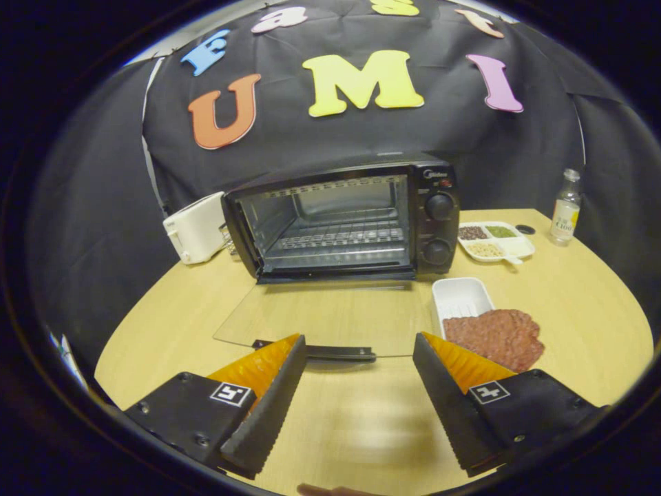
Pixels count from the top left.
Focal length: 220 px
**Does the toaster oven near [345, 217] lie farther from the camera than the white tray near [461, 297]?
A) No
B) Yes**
B

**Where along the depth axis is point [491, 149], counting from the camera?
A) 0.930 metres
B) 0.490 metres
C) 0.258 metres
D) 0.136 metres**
B

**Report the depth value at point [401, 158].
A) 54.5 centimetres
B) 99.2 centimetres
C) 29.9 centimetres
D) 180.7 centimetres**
C

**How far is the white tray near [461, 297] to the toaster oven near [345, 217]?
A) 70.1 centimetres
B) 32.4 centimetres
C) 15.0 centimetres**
B

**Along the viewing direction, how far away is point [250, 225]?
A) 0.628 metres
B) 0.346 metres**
B

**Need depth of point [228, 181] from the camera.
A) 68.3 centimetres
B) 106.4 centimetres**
A

